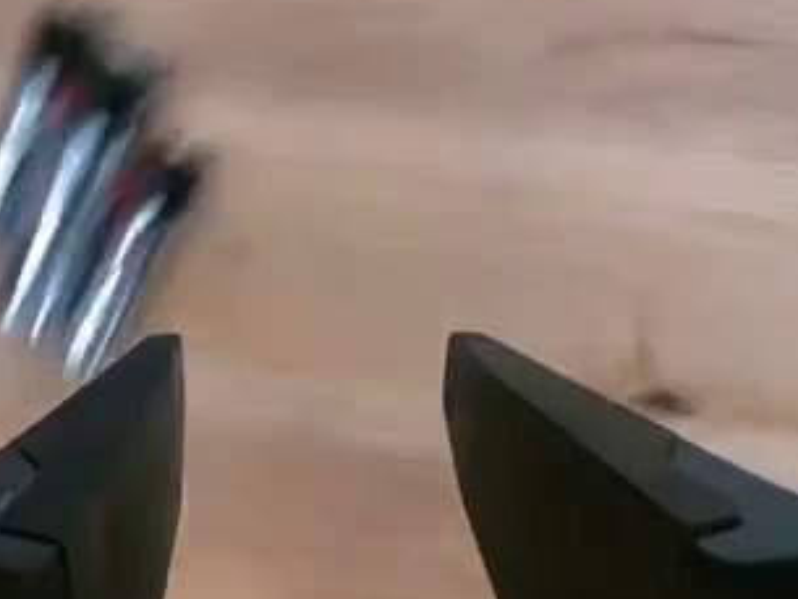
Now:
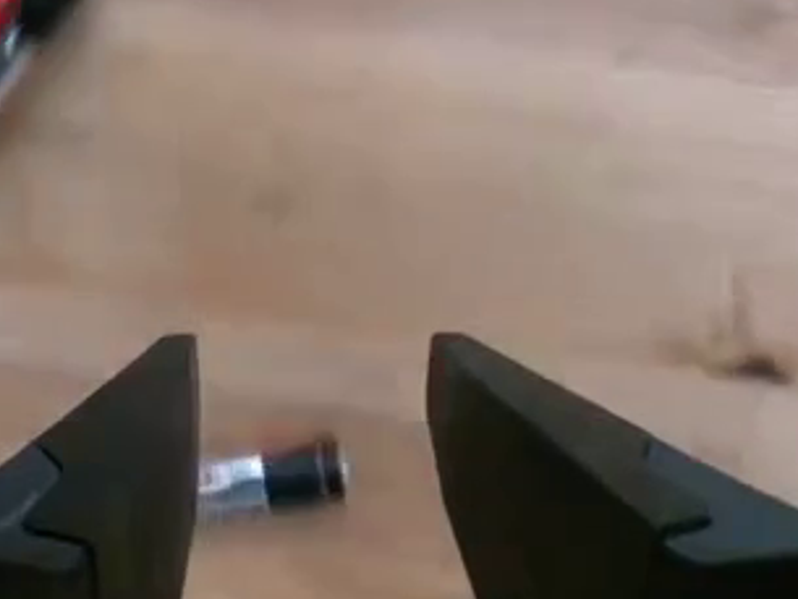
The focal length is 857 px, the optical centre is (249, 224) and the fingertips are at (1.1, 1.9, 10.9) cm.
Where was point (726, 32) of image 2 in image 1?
[613, 108]
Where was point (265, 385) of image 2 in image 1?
[248, 414]
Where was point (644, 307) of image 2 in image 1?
[565, 344]
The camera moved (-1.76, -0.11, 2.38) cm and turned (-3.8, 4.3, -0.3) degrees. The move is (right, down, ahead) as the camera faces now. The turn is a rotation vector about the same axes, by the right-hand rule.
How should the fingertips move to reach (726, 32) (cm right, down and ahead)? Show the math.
Same point in image 1: (613, 108)
Lens distortion: small
Corrected for the turn = (613, 108) rotated by (3.8, -4.3, 0.3) degrees = (544, 55)
Parallax in x = 544 - 726 = -182 px
Pixels from centre = 544 - 249 = 295 px
Depth = (focal length * move right - pixels from centre * move ahead) / parallax = (857 * (-1.76) - 295 * 2.38) / (-182) = (-1508.32 - 702.1) / (-182) = -2210.42 / (-182) = 12.1 cm
Right of the camera = (x - centre x) * depth / focal length = (726 - 249) * 12.1 / 857 = 6.7 cm
Down from the camera = (y - centre y) * depth / focal length = (32 - 224) * 12.1 / 857 = -2.7 cm
Offset = (right, down, depth) - fingertips = (6.7, -2.7, 12.1) - (1.1, 1.9, 10.9) = (5.6, -4.6, 1.2) cm
Between the fingers? no
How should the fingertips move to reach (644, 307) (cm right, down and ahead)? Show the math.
Same point in image 1: (565, 344)
Lens distortion: small
Corrected for the turn = (565, 344) rotated by (3.8, -4.3, 0.3) degrees = (491, 286)
Parallax in x = 491 - 644 = -153 px
Pixels from centre = 491 - 249 = 242 px
Depth = (focal length * move right - pixels from centre * move ahead) / parallax = (857 * (-1.76) - 242 * 2.38) / (-153) = (-1508.32 - 575.96) / (-153) = -2084.28 / (-153) = 13.6 cm
Right of the camera = (x - centre x) * depth / focal length = (644 - 249) * 13.6 / 857 = 6.3 cm
Down from the camera = (y - centre y) * depth / focal length = (307 - 224) * 13.6 / 857 = 1.3 cm
Offset = (right, down, depth) - fingertips = (6.3, 1.3, 13.6) - (1.1, 1.9, 10.9) = (5.2, -0.6, 2.7) cm
Between the fingers? no
